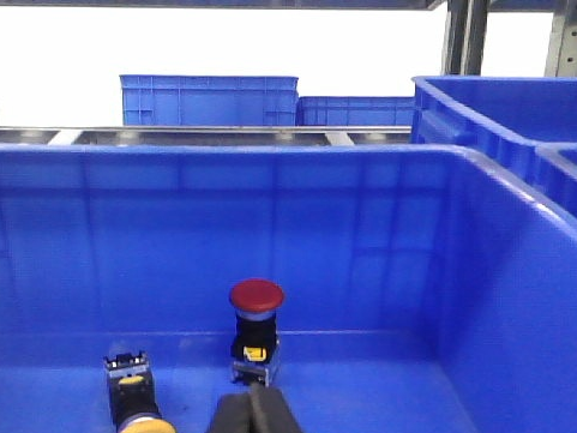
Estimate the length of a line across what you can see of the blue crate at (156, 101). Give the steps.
Actual size ≈ 36.8 cm
Opposite edges: (122, 100), (296, 100)
Size in the image = 296 - 122 = 174 px
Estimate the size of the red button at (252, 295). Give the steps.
Actual size ≈ 3.6 cm
Opposite edges: (230, 295), (283, 295)
Size in the image = 283 - 230 = 53 px
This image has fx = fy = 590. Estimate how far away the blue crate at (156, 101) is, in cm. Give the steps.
Distance from the camera = focal length × actual size / size in the image = 590 × 36.8 / 174 = 124.8 cm
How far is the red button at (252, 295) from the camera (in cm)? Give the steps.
Distance from the camera = focal length × actual size / size in the image = 590 × 3.6 / 53 = 40.1 cm
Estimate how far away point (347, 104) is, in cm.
144.6
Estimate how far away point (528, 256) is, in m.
0.324
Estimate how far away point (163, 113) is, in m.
1.251
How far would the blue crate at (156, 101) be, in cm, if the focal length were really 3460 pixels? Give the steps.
Distance from the camera = focal length × actual size / size in the image = 3460 × 36.8 / 174 = 731.8 cm
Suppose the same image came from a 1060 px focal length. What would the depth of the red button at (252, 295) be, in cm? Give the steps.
Distance from the camera = focal length × actual size / size in the image = 1060 × 3.6 / 53 = 72.0 cm
